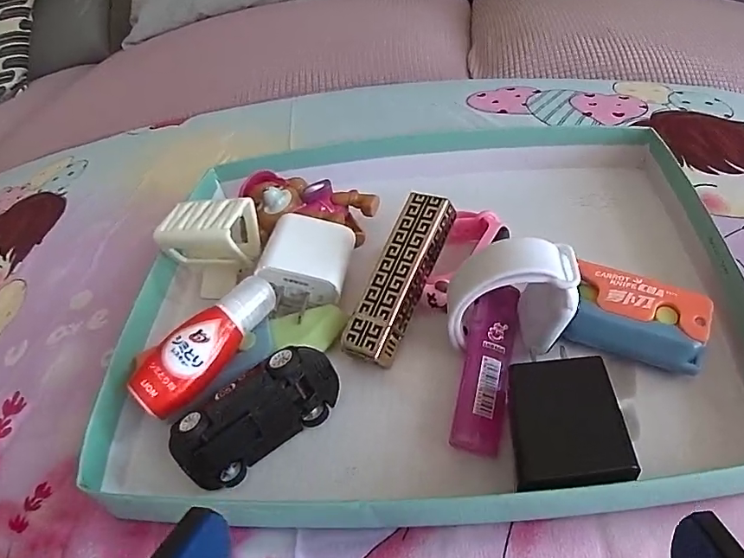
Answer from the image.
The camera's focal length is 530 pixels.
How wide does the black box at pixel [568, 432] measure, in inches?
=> It's about 1.6 inches across.
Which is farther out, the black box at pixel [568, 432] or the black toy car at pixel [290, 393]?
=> I think the black toy car.
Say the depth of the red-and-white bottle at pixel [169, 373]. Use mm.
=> Roughly 196 millimetres from the viewpoint.
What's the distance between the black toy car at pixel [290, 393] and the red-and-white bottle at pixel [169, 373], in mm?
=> It comes to 52 millimetres.
